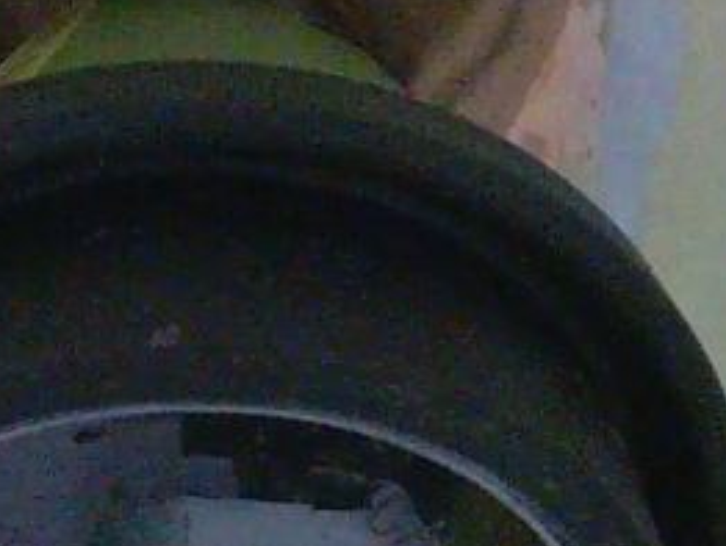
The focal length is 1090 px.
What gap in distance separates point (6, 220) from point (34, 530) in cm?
2.2

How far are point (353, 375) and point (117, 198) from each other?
0.02 metres

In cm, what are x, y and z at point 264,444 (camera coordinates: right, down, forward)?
(-0.7, 1.1, 7.2)

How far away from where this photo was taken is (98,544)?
73 millimetres

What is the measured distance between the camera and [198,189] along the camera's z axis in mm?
78

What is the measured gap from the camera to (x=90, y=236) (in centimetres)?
7.4

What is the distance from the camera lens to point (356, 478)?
7.4cm

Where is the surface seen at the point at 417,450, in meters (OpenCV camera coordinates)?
(0.003, 0.011, 0.071)

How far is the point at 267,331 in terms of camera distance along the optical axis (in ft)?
0.23

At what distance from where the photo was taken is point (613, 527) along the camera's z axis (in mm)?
75

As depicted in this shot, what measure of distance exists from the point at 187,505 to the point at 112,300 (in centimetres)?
1.5

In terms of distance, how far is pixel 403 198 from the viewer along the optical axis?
0.08 meters

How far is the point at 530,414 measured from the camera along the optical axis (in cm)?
7.4
